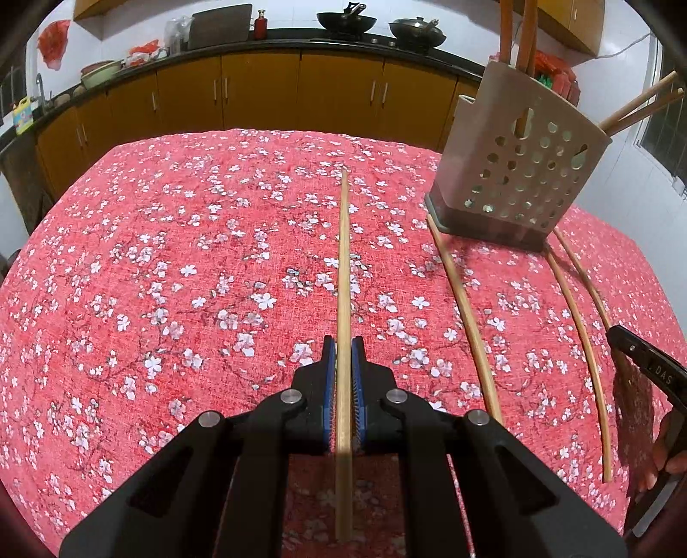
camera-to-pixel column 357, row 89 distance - 1.007 metres
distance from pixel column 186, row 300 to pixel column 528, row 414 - 0.212 metres
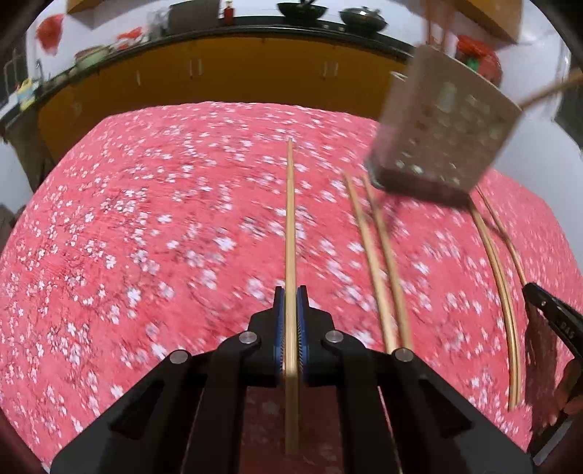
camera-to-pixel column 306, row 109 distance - 0.297 metres
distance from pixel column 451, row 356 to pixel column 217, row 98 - 1.445 metres
